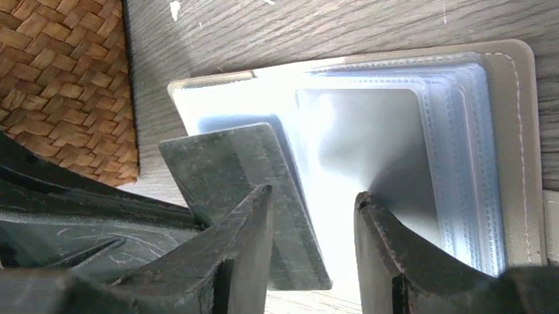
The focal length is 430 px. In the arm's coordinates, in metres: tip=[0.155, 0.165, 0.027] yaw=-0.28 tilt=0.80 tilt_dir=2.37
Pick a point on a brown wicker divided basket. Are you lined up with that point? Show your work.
Brown wicker divided basket: at (13, 33)
Where the gripper would land if it went straight down: (338, 180)
Error right in the image ≈ -0.148 m
Error up in the image ≈ 0.038 m
Image right, in the arm's axes = (cos(yaw), sin(yaw)) = (cos(-0.28), sin(-0.28)) = (0.961, -0.276)
Image up, in the arm's axes = (-sin(yaw), cos(yaw)) = (0.276, 0.961)
Move = error right * image right + error up * image up = -0.148 * (0.961, -0.276) + 0.038 * (0.276, 0.961) = (-0.132, 0.077) m
Target = tip + move = (0.155, 0.165) + (-0.132, 0.077) = (0.023, 0.242) m
Distance to move = sqrt((-0.132)^2 + 0.077^2) = 0.153 m
Lined up (within 0.02 m)? 0.153 >= 0.02, so no
